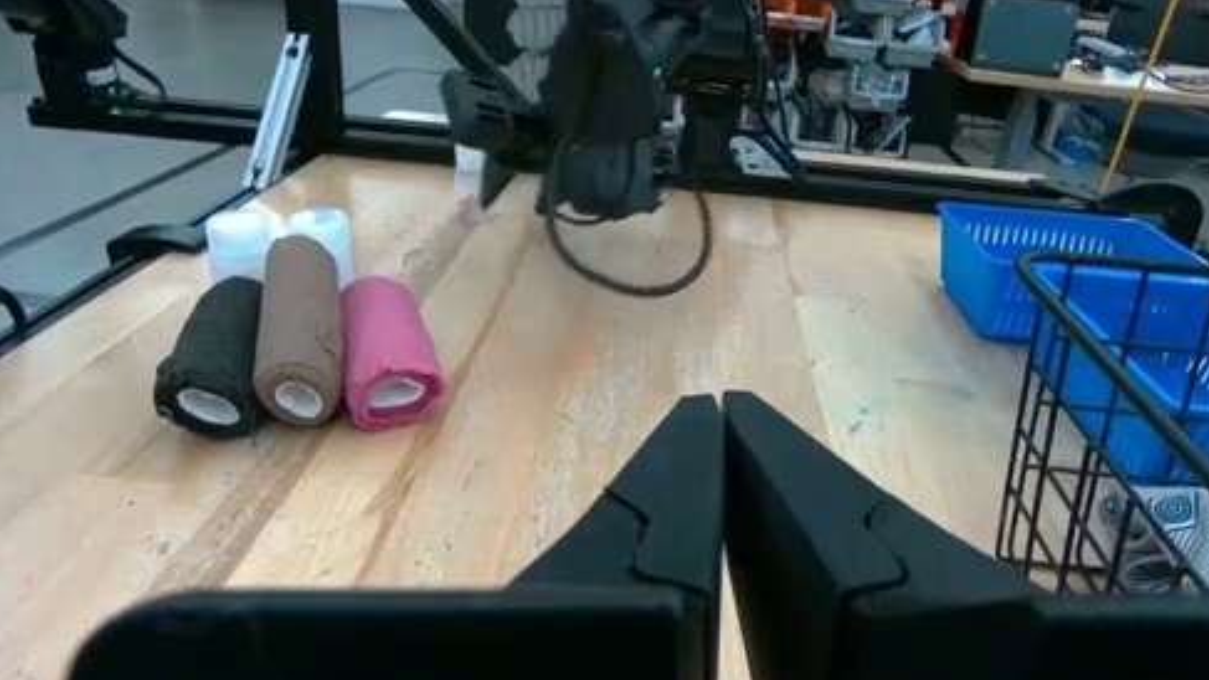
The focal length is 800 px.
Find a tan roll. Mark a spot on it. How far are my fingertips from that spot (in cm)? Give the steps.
Where the fingertips would meet: pixel (714, 420), depth ≈ 10.9 cm
Tan roll: pixel (299, 328), depth ≈ 36.9 cm
Forward = object depth − fingertip depth = 36.9 − 10.9 = 26.0 cm
Right of the fingertips ≈ -16.8 cm
Down from the fingertips ≈ 0.2 cm
Distance = √(forward² + right² + down²) = √(26.0² + (-16.8)² + 0.2²) = 31.0 cm
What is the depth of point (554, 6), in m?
2.758
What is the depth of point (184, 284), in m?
0.492
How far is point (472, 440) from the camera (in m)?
0.372
